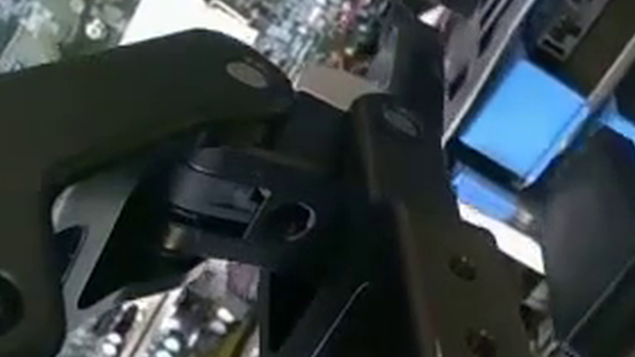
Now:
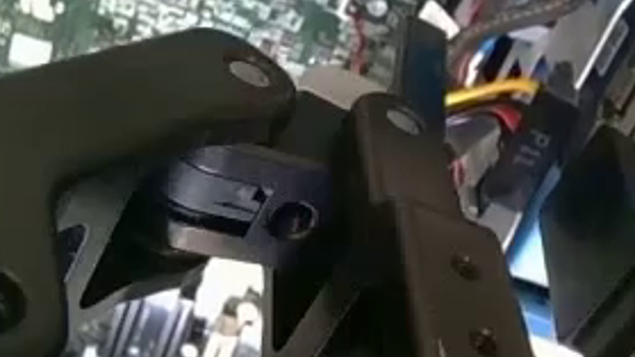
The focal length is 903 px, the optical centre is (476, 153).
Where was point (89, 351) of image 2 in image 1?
hidden
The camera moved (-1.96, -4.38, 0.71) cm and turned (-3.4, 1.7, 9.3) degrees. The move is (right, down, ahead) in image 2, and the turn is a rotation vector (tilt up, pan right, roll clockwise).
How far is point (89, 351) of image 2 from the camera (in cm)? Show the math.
Match in image 1: hidden, so can't triangulate
Estimated depth ≈ 38.1 cm
